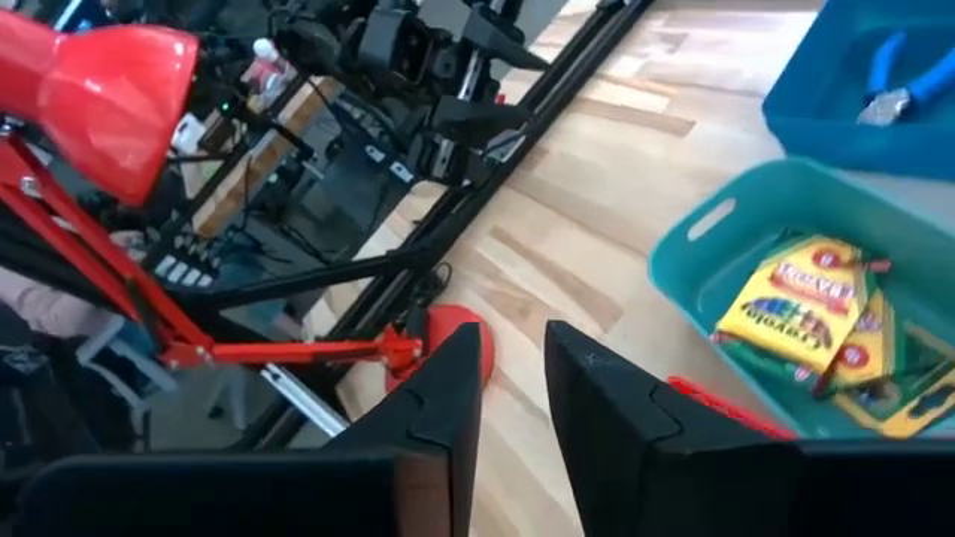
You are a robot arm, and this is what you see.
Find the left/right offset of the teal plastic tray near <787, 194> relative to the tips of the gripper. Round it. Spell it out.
right by twenty-four centimetres
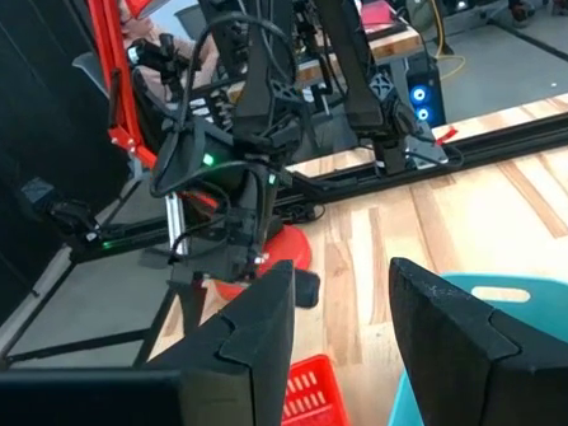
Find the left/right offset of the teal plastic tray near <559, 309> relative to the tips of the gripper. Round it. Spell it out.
right by twenty centimetres
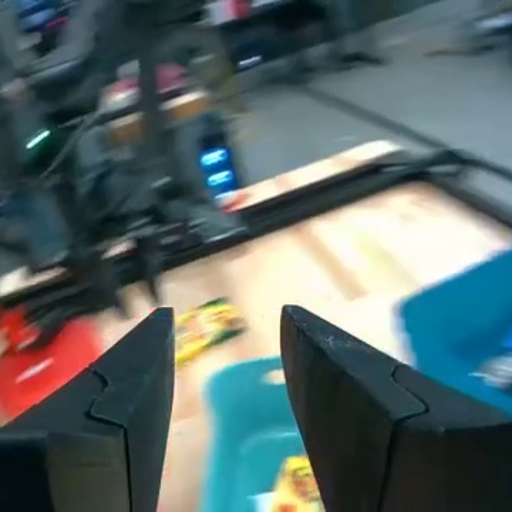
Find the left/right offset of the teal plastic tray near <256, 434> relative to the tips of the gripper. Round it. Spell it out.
right by five centimetres
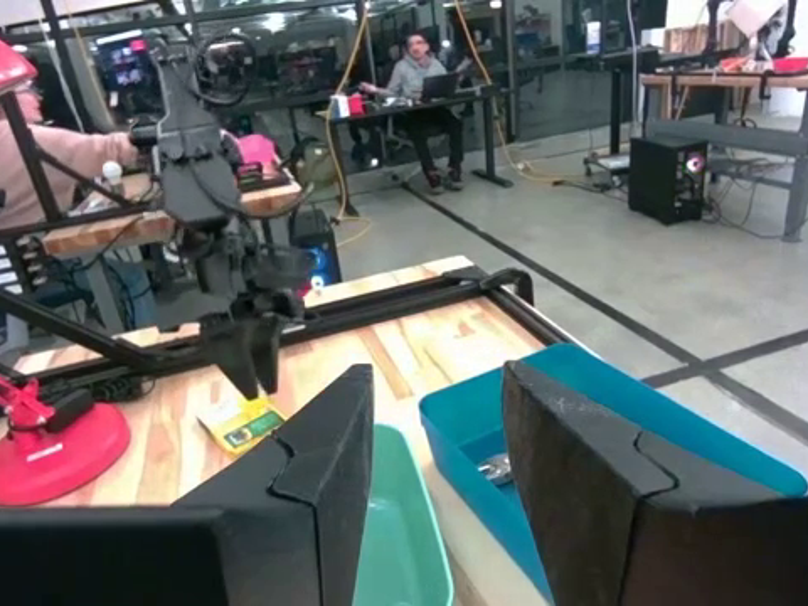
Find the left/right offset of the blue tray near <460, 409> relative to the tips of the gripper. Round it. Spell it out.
right by five centimetres
